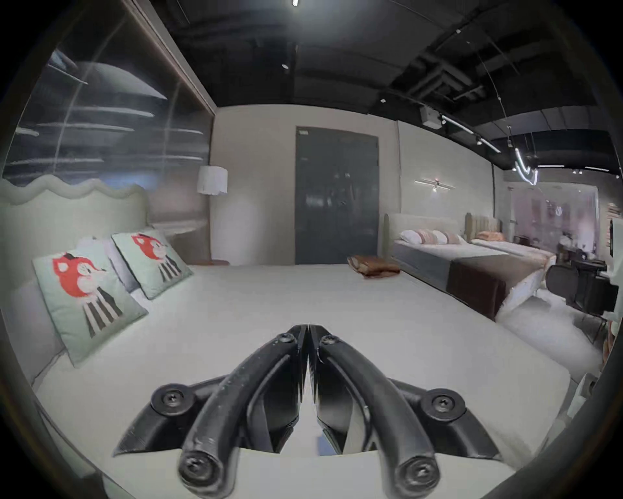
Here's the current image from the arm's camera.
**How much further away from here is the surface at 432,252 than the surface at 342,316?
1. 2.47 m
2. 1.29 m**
2

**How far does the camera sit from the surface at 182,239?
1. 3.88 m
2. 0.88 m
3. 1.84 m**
3

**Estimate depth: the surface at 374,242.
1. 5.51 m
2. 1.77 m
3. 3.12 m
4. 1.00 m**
3

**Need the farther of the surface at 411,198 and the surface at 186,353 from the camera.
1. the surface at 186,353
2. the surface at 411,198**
2

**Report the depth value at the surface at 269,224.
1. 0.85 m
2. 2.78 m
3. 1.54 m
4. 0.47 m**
2

